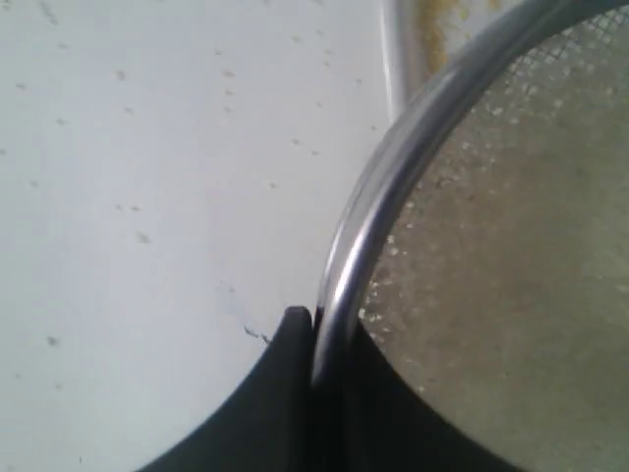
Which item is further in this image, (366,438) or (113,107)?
(113,107)

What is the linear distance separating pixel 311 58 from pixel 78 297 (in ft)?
0.438

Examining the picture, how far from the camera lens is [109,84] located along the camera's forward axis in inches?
7.30

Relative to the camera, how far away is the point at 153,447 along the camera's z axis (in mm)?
209

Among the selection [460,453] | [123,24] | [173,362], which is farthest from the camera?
[173,362]

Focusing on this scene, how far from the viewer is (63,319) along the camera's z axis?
19.7 centimetres

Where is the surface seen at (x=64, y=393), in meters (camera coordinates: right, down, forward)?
(-0.103, 0.074, 0.201)

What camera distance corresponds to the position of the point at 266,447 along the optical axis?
6.4 cm

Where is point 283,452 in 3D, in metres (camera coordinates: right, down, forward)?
(-0.004, 0.030, 0.062)

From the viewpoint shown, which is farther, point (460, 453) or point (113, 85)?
point (113, 85)

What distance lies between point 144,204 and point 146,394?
8.1 cm

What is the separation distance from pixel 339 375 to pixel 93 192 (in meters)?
0.143

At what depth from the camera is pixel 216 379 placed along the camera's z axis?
20.8 cm

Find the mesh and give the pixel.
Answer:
(510, 246)

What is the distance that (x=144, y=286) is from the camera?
0.199 m

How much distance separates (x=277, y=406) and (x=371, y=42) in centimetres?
15.5

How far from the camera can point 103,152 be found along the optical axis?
0.189 meters

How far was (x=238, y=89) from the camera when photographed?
0.627 feet
